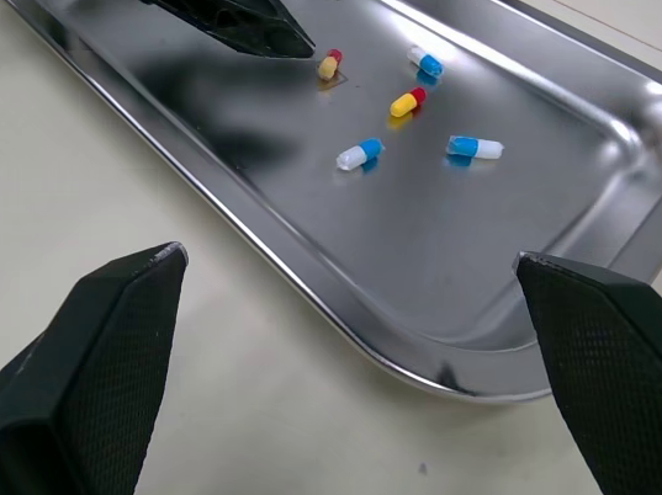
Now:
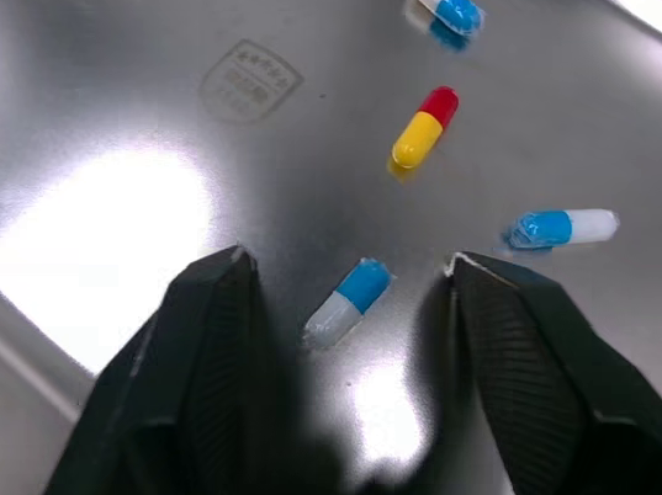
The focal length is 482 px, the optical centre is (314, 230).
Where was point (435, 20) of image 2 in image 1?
[420, 70]
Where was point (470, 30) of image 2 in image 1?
[437, 73]
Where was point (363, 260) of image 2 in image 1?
[371, 138]
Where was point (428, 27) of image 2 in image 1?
[416, 74]
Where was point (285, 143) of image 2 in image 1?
[336, 99]
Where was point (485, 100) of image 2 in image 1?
[442, 101]
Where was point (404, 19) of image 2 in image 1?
[404, 67]
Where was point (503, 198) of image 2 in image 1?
[446, 136]
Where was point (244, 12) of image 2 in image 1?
[322, 53]
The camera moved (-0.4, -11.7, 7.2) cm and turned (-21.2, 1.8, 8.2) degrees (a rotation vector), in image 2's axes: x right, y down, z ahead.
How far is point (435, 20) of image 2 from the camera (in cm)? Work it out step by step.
Same point in image 1: (420, 70)
Lens distortion: small
Corrected for the turn = (420, 70) rotated by (21.2, -1.8, -8.2) degrees = (383, -183)
Shift in y = -183 - 20 = -203 px
Pixels from centre = -183 - 230 = -413 px
Depth = (focal length * move down - pixels from centre * move ahead) / shift = (482 * (-11.7) - (-413) * 7.2) / (-203) = (-5639.4 - (-2973.6)) / (-203) = -2665.8 / (-203) = 13.1 cm
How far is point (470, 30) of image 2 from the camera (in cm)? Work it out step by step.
Same point in image 1: (437, 73)
Lens distortion: small
Corrected for the turn = (437, 73) rotated by (21.2, -1.8, -8.2) degrees = (404, -181)
Shift in y = -181 - 30 = -211 px
Pixels from centre = -181 - 230 = -411 px
Depth = (focal length * move down - pixels from centre * move ahead) / shift = (482 * (-11.7) - (-411) * 7.2) / (-211) = (-5639.4 - (-2959.2)) / (-211) = -2680.2 / (-211) = 12.7 cm
